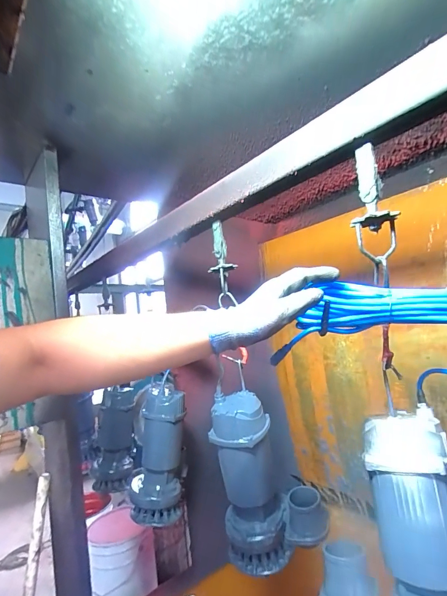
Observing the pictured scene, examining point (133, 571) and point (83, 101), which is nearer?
point (83, 101)

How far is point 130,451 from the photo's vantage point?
1368 mm

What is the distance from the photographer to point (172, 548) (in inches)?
62.14

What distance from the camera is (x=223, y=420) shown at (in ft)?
2.432

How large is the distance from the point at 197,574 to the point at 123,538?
348mm

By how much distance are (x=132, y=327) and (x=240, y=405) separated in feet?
1.321

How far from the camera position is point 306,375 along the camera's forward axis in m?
1.556

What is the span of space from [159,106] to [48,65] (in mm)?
256

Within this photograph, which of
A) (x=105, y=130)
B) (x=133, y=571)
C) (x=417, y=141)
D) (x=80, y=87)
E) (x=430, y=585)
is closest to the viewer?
(x=430, y=585)

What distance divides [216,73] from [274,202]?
2.829 ft

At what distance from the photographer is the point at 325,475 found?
5.028ft

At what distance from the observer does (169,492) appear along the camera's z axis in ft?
3.382

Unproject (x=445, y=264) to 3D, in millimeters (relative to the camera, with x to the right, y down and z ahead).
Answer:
(753, -114, 1127)

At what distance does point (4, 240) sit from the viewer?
35.22 inches

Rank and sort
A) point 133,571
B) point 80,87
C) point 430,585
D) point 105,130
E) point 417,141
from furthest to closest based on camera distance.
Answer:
1. point 133,571
2. point 417,141
3. point 105,130
4. point 80,87
5. point 430,585

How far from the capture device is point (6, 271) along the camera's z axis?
87.9 centimetres

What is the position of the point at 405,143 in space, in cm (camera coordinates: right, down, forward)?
(63.8, -53.6, 117.5)

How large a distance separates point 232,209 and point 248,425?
19.62 inches

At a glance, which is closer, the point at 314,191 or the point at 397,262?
the point at 397,262

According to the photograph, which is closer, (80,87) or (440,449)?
(440,449)

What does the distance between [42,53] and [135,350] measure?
2.473 ft

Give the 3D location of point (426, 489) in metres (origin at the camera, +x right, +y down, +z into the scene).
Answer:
(0.297, 0.280, 0.481)

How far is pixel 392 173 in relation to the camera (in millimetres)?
1377
